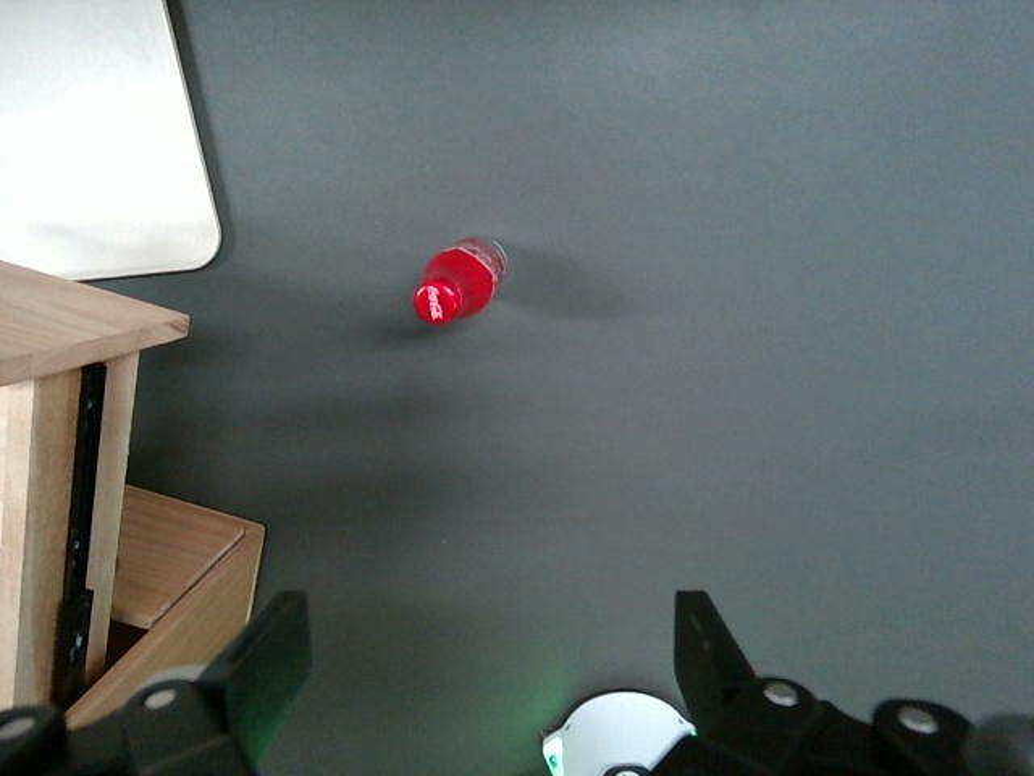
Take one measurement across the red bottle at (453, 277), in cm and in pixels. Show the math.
Real span ~ 5.0 cm
Opposite edges: (429, 265), (491, 296)
Apparent span = sqrt((491 - 429)**2 + (296 - 265)**2) = 69 px
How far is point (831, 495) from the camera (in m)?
0.613
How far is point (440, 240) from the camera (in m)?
0.558
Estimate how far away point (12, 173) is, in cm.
55.8
